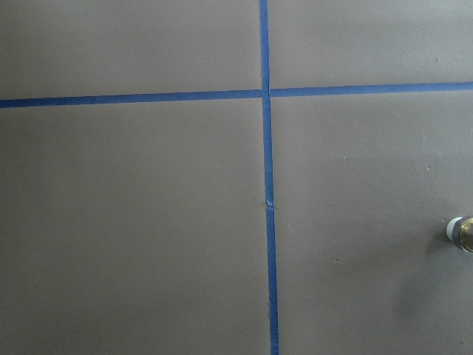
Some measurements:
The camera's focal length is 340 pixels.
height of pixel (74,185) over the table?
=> It's 0.000 m up.
